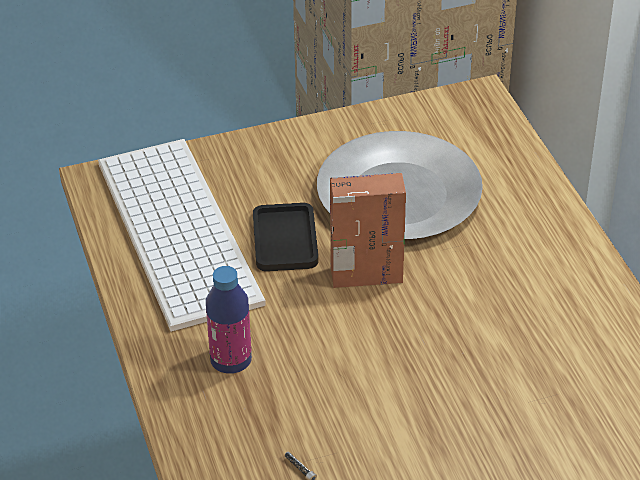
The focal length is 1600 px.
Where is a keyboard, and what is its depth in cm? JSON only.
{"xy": [175, 229], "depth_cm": 219.5}
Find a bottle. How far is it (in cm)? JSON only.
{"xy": [228, 322], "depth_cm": 195.9}
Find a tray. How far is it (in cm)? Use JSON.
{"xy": [285, 237], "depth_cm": 220.1}
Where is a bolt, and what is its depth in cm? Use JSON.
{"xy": [301, 467], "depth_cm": 189.8}
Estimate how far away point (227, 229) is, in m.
2.20
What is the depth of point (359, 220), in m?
2.05
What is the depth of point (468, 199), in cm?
223.4
